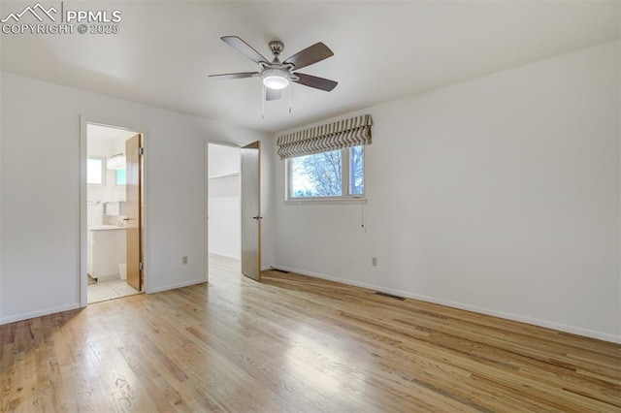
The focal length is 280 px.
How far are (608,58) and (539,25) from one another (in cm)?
83

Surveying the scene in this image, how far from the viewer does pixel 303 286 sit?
4.11 metres

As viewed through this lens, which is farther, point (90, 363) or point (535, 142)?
point (535, 142)

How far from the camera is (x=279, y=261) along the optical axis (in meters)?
5.25

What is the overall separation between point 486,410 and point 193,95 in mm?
3928

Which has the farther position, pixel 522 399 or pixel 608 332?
pixel 608 332

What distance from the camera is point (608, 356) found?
2186 millimetres

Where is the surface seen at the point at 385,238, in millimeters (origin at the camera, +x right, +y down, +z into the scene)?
(1007, 422, 3814)

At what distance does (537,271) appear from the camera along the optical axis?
9.00ft

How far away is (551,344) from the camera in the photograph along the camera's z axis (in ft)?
7.78

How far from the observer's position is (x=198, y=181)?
4.29 m

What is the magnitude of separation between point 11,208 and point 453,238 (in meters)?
4.65

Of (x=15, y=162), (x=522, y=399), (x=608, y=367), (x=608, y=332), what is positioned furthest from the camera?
(x=15, y=162)

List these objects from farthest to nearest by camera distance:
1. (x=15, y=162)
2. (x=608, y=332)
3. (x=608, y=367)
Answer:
(x=15, y=162) > (x=608, y=332) > (x=608, y=367)

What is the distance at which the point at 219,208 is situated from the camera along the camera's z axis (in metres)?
6.59

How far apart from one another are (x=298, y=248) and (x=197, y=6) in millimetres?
3706

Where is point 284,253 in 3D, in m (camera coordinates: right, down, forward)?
(-0.47, 0.85, 5.17)

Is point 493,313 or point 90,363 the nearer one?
point 90,363

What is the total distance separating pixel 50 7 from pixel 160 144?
2.07 m

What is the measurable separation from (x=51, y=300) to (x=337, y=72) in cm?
387

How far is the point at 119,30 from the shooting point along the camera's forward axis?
2186mm

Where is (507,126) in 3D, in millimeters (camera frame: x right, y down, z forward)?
(1996, -809, 2879)

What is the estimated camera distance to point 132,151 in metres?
4.07
